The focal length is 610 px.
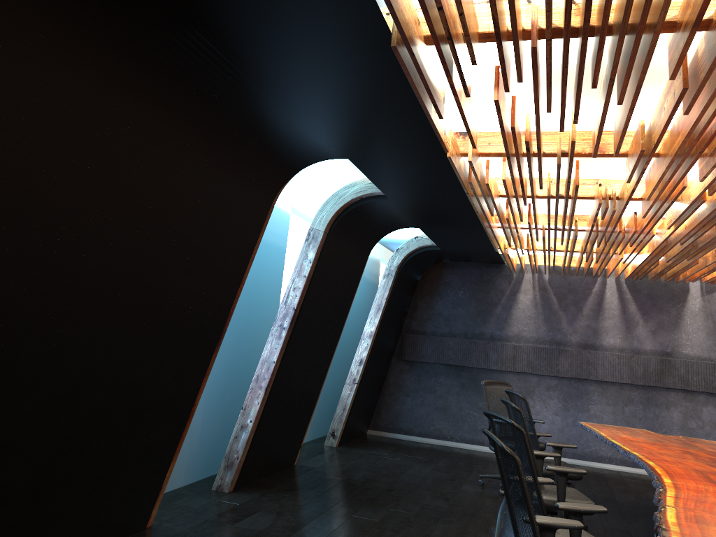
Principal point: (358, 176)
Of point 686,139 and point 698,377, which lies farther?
point 698,377

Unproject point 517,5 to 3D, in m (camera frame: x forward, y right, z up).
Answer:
(2.55, 0.66, 0.71)

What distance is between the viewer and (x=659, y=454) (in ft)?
18.7

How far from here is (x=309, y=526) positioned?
17.3ft

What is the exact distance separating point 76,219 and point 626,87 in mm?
2909

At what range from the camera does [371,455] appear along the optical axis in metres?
8.69

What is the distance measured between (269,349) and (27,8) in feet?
14.7

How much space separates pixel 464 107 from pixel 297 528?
3903 millimetres

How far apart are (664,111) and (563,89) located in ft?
2.53

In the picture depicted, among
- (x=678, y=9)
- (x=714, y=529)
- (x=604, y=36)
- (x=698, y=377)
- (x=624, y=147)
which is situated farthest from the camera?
(x=698, y=377)

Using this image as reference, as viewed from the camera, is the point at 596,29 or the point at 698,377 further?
the point at 698,377

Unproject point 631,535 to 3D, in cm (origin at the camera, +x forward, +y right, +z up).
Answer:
(591, 263, -346)

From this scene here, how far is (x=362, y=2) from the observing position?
2740mm

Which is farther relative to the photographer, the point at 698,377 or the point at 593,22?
the point at 698,377

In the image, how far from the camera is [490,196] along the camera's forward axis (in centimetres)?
543

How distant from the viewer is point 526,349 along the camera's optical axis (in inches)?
402

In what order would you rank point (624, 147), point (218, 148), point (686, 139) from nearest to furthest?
point (686, 139) → point (218, 148) → point (624, 147)

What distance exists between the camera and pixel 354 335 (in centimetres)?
1143

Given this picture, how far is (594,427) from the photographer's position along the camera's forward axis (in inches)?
292

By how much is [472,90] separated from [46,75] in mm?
3072

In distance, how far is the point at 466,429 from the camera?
10162 mm

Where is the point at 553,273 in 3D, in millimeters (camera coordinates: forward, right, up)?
(10201, 3251, -1617)

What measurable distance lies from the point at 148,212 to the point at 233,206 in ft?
3.11
